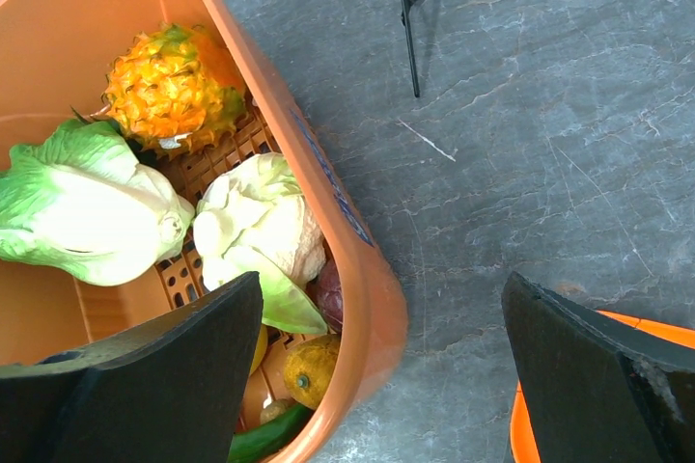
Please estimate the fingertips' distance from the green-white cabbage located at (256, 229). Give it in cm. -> Roughly 15.2 centimetres.
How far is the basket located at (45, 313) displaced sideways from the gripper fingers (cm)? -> Left by 26.9 centimetres.
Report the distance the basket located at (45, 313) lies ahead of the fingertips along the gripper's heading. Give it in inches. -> Roughly 3.0 inches.
